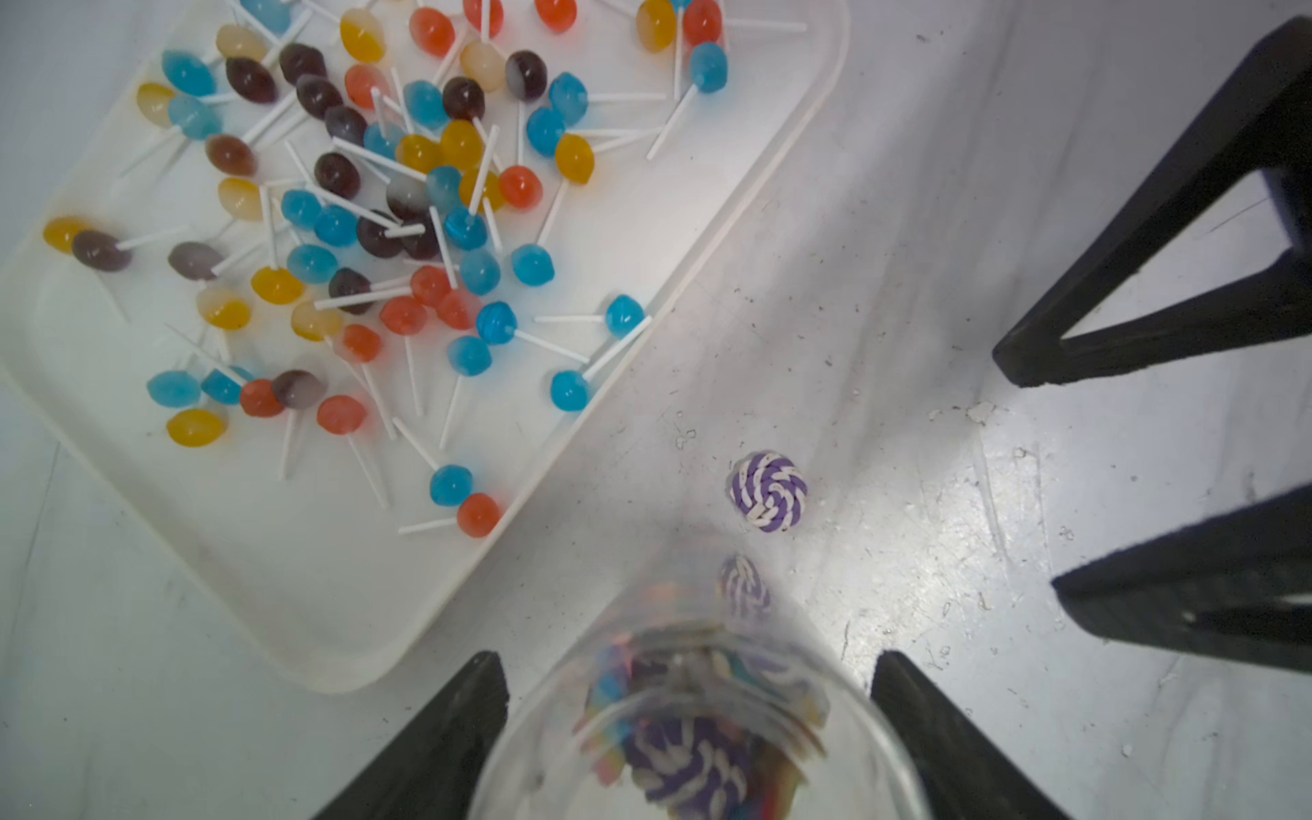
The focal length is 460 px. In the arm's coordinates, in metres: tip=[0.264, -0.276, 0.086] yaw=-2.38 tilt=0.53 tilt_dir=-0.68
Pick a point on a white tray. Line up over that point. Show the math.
White tray: at (334, 590)
Spot straight below the gripper: (694, 574)
Gap right in the image: about -0.136 m
Gap up in the image: about -0.007 m
Image right, in the arm's axes = (cos(yaw), sin(yaw)) = (cos(-2.38), sin(-2.38)) = (-0.724, -0.690)
Image up, in the arm's axes = (-sin(yaw), cos(yaw)) = (0.690, -0.724)
Move = gap right * image right + gap up * image up = -0.136 * (-0.724, -0.690) + (-0.007) * (0.690, -0.724) = (0.094, 0.099) m
New position = tip + move = (0.264, -0.276) + (0.094, 0.099) = (0.358, -0.177) m
Length of the move = sqrt(0.094^2 + 0.099^2) = 0.137 m
Lined up before moving (within 0.02 m)? 0.137 >= 0.02, so no
